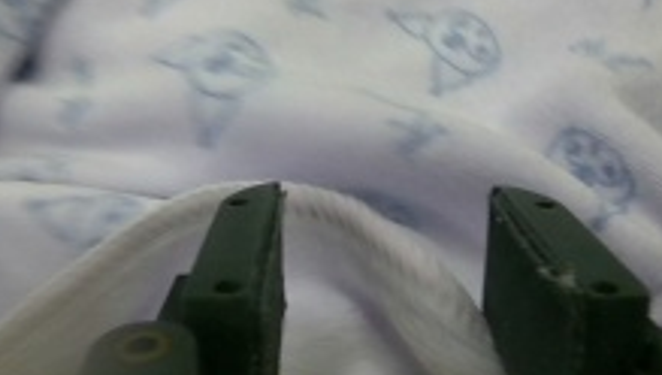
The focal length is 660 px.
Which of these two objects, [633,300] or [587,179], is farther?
[587,179]

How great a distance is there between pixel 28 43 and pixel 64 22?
0.012 m

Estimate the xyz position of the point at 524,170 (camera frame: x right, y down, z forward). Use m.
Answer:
(0.041, -0.003, 0.140)

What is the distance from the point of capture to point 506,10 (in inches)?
7.30

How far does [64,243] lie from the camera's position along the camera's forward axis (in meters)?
0.148

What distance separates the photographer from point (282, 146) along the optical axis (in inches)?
6.30

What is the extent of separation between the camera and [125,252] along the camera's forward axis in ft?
0.424

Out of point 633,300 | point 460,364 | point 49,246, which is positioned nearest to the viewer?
point 633,300

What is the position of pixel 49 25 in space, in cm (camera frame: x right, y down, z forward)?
(-8.3, -4.8, 19.4)

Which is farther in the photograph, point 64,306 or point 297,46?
point 297,46

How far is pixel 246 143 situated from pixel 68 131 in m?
0.049

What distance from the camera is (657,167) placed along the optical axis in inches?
5.61

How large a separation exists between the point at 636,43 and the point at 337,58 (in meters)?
0.079

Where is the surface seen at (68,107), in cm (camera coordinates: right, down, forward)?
(-6.9, -2.1, 17.3)

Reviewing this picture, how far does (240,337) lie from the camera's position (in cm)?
7.2

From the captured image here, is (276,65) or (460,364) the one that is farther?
(276,65)

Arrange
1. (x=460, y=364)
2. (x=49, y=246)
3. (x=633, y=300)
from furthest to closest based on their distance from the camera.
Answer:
(x=49, y=246) > (x=460, y=364) > (x=633, y=300)

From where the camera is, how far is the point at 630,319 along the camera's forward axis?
0.234 feet

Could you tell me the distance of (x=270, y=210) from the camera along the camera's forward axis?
9.5 centimetres

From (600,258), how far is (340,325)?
0.068 m

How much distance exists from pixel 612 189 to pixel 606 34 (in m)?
0.053

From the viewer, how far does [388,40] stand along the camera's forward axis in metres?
0.183
